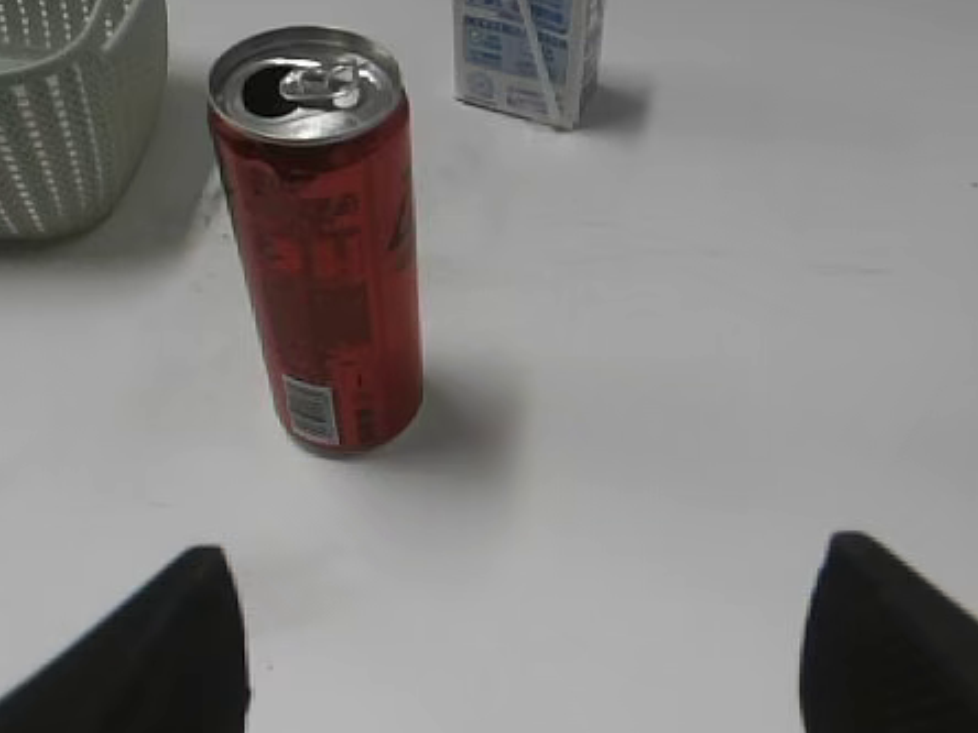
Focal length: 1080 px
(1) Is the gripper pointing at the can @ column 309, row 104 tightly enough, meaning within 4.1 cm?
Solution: No.
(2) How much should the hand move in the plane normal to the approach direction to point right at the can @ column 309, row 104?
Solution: Left 0.056 m, up 0.026 m.
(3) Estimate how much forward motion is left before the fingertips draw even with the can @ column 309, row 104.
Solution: 0.199 m.
